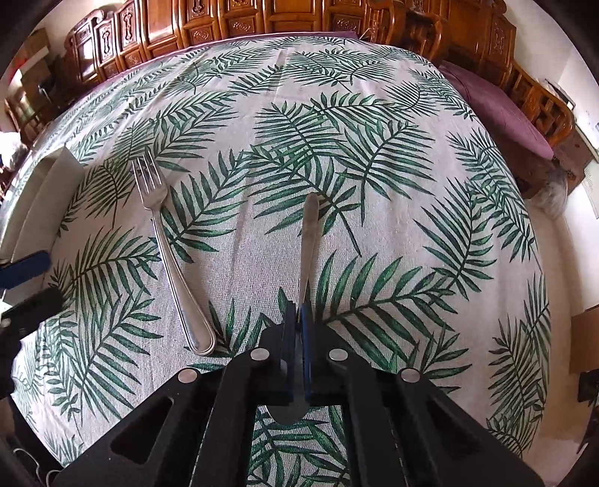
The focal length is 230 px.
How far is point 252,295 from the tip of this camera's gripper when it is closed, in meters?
0.031

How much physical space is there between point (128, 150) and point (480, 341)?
0.382 metres

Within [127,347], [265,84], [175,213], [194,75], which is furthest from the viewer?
[194,75]

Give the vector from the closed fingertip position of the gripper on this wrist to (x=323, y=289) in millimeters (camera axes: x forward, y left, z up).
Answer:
(4, -14, 15)

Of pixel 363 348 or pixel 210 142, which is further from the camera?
pixel 210 142

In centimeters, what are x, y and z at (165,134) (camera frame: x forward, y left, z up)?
(20.0, 14.8, 13.2)

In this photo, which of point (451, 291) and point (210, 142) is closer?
point (451, 291)

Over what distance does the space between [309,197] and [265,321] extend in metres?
0.088

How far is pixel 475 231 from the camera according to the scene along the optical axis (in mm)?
147

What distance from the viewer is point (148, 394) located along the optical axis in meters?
0.105

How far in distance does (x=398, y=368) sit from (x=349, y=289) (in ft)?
0.187

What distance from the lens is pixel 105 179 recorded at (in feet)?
0.593

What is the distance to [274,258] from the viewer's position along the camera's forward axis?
5.57 inches

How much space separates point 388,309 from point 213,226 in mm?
126

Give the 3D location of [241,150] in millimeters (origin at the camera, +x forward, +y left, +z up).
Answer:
(180, 48, 88)

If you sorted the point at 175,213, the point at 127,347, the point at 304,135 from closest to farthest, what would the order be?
the point at 127,347
the point at 175,213
the point at 304,135

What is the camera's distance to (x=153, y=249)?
146mm

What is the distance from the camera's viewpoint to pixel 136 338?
12.0 centimetres

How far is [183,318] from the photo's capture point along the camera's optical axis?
127mm

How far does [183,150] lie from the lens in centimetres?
18.6

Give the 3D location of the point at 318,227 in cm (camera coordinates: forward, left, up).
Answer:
(14.9, -1.3, 1.7)

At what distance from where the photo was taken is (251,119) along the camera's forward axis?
7.84 inches

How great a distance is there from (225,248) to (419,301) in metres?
0.128

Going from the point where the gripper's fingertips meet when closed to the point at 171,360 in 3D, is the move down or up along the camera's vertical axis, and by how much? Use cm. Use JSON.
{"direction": "down", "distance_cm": 3.0}

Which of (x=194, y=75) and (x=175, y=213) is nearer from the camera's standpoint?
(x=175, y=213)

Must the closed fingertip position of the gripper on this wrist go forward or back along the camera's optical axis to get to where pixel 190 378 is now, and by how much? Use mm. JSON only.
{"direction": "back", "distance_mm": 66}
